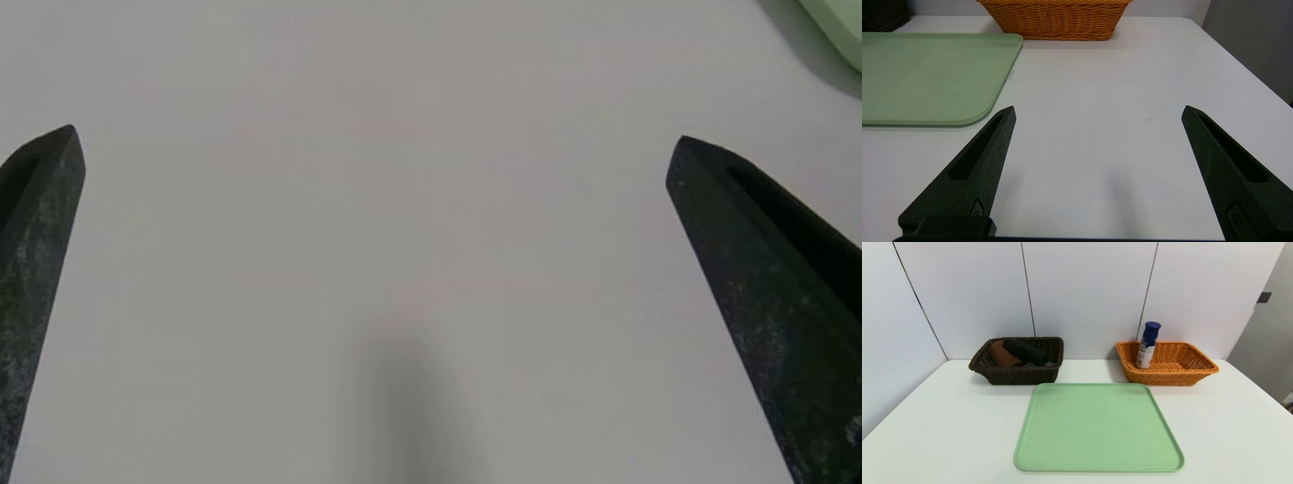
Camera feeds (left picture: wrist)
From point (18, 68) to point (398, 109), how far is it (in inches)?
5.35

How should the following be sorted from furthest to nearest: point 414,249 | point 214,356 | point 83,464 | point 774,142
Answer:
point 774,142, point 414,249, point 214,356, point 83,464

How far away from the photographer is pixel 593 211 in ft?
0.749

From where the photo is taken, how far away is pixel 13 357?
3.44 inches

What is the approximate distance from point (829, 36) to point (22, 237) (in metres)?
0.272

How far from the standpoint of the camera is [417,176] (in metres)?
0.233

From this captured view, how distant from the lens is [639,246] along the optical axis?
0.726ft

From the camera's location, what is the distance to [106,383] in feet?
0.602

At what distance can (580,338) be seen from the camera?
0.201m

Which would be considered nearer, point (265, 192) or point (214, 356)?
point (214, 356)

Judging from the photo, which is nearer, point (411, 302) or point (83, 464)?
point (83, 464)

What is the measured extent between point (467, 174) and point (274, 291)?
0.068m

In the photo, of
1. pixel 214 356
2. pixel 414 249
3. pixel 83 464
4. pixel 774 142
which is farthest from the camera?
pixel 774 142

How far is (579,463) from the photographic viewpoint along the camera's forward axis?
7.13 inches

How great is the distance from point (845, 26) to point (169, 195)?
0.730 ft

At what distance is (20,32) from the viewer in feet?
0.886

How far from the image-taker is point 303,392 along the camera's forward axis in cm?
18.6

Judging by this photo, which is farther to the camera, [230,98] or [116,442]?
[230,98]

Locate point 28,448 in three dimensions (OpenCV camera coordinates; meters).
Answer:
(-0.091, 0.047, 0.172)

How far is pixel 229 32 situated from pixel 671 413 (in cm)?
18.9

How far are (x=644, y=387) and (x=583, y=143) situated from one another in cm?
8.2

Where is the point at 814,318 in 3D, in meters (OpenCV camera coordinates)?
(0.041, 0.008, 0.094)

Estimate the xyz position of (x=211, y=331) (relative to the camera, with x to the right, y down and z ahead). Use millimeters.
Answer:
(-55, 22, 195)
